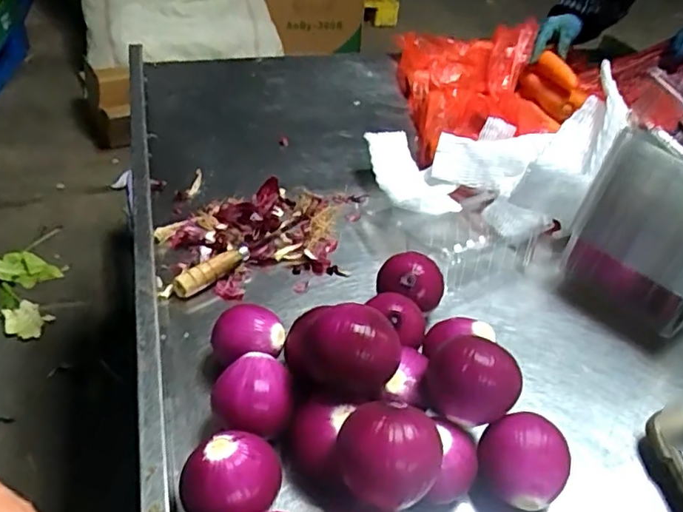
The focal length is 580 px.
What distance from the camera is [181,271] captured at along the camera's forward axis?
0.684 metres

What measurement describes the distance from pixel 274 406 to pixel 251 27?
2.180 meters

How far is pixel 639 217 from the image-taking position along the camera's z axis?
64.2 cm

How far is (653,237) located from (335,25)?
233.2 cm

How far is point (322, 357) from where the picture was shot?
1.626ft

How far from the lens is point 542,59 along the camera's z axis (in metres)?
1.044

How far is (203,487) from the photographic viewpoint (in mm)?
445

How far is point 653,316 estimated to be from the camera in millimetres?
652

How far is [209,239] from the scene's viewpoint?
0.730 meters

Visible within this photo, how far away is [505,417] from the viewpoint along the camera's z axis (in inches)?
19.73

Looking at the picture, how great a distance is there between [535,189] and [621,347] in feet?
0.693

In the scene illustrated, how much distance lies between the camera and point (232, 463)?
1.471 feet

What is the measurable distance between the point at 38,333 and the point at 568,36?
147.6 centimetres

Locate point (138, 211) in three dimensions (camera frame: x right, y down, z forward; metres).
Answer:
(-0.252, -0.055, 0.732)

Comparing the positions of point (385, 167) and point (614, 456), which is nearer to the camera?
point (614, 456)

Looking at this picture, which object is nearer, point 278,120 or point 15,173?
point 278,120

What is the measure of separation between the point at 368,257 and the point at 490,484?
34.0 centimetres

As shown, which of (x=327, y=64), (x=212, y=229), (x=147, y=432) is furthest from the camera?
(x=327, y=64)

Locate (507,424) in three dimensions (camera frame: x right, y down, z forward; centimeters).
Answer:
(14.4, 14.5, 49.6)

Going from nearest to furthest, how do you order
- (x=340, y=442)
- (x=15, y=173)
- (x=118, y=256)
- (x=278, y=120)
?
(x=340, y=442)
(x=278, y=120)
(x=118, y=256)
(x=15, y=173)

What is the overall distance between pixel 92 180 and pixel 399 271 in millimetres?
1698

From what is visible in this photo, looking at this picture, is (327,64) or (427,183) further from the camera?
(327,64)

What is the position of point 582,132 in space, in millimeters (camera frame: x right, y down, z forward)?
(333, -170, 788)
